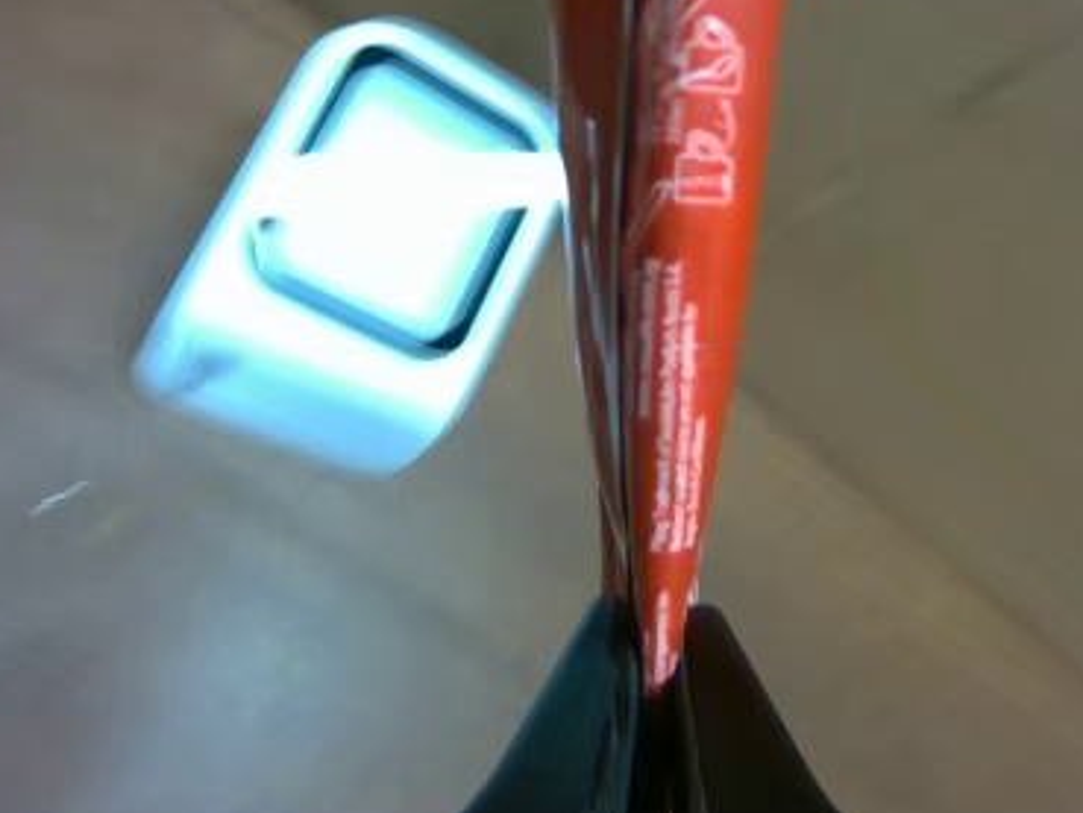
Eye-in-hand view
1. Assuming x increases rightward, does the white barcode scanner have a smaller x-coordinate than the image's centre pixel?
Yes.
2. If one sentence says the white barcode scanner is not left of centre and another says the white barcode scanner is not right of centre, which sentence is correct, the second or the first?
The second.
